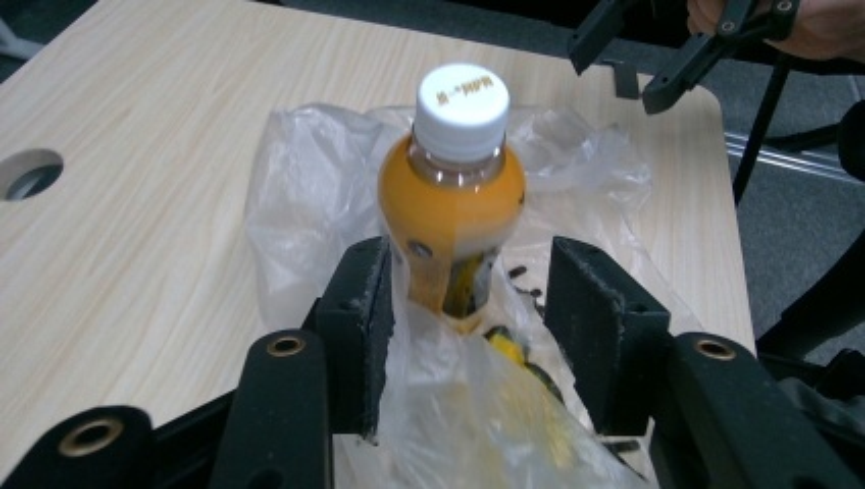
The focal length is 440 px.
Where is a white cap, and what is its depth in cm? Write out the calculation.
Pixel: (464, 100)
Endpoints: (457, 162), (466, 64)
Apparent size = √((466 - 457)² + (162 - 64)²) = 98 px
Actual size ≈ 3.2 cm
Depth = focal length × actual size / apparent size = 440 × 3.2 / 98 = 14.4 cm
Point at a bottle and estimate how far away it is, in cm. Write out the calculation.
Pixel: (451, 178)
Endpoints: (381, 167), (517, 217)
Apparent size = √((517 - 381)² + (217 - 167)²) = 145 px
Actual size ≈ 5.5 cm
Depth = focal length × actual size / apparent size = 440 × 5.5 / 145 = 16.7 cm
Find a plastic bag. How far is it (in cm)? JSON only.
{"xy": [478, 430], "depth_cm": 23.5}
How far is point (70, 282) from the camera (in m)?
0.280
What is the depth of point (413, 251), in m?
0.179
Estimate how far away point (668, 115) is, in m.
0.383
